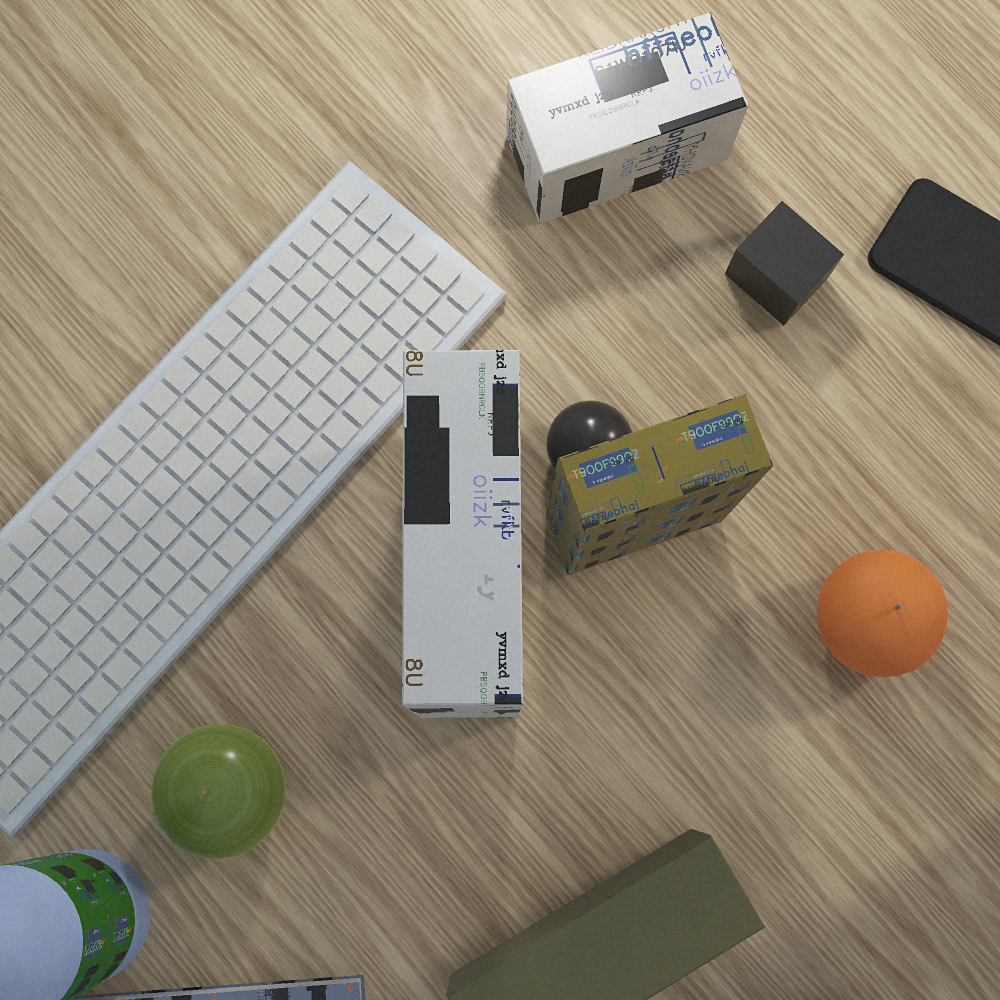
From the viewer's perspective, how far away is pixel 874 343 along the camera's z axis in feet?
3.152

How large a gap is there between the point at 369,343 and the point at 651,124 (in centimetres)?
21.1

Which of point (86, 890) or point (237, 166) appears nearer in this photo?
point (86, 890)

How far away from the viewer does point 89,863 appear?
843 mm

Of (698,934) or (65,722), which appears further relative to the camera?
(65,722)

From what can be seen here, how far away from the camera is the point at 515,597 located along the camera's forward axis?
739 millimetres

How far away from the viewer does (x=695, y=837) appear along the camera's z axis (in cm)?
85.4

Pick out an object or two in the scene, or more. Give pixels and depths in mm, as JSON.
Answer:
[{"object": "box", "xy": [624, 117], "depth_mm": 897}]

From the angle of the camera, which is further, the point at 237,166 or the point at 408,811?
the point at 237,166

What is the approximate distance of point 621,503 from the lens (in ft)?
2.499

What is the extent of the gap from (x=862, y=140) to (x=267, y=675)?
0.499 meters

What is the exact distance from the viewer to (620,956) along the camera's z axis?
2.670 feet

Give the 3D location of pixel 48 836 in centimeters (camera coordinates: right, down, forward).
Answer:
(-26.4, 19.7, 90.8)

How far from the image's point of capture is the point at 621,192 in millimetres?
969

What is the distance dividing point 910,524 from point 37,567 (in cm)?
52.4

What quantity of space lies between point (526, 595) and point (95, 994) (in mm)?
339

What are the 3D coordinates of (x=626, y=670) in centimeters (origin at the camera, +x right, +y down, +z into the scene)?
(7.5, 10.2, 92.6)

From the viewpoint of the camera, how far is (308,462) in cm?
93.0
